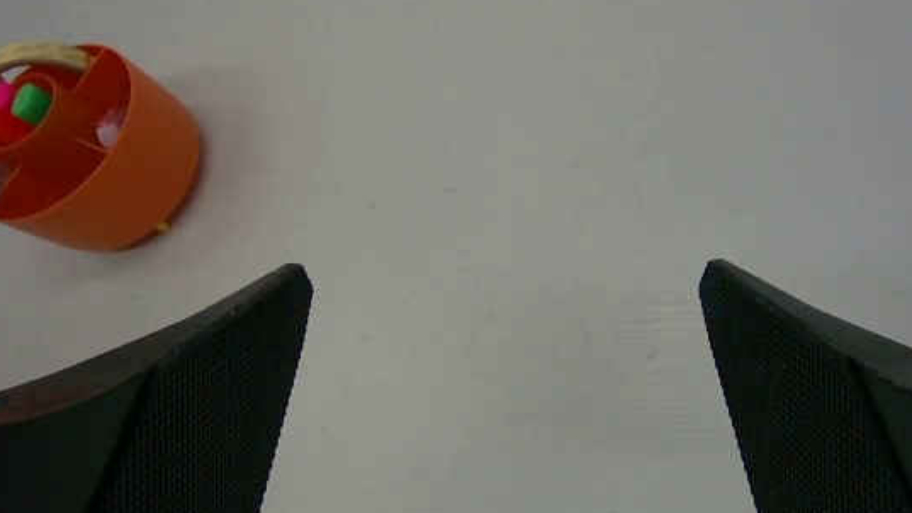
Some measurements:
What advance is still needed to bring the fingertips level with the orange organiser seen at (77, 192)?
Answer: ~19.9 cm
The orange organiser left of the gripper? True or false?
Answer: true
